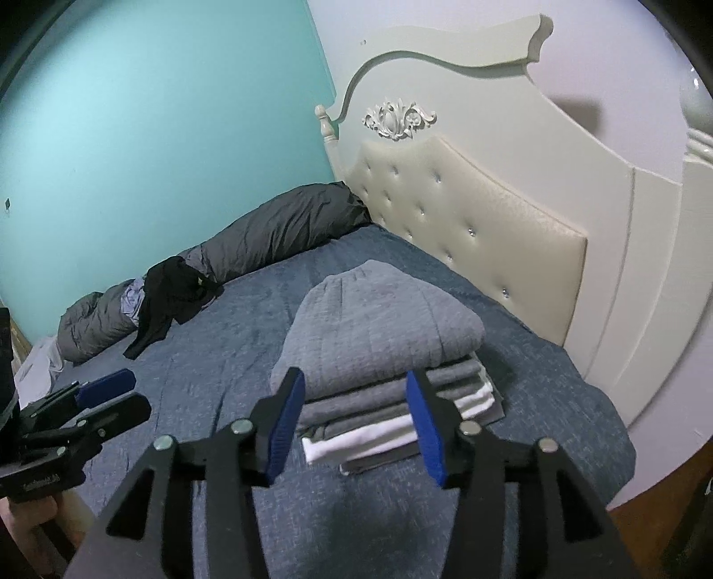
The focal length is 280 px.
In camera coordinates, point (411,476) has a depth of 31.2 centimetres.
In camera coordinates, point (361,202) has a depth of 104.0 centimetres.
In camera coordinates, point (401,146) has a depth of 60.4 centimetres.
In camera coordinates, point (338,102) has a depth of 79.1 centimetres.
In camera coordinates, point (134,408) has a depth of 11.2 centimetres.
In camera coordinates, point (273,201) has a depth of 114.9 centimetres.
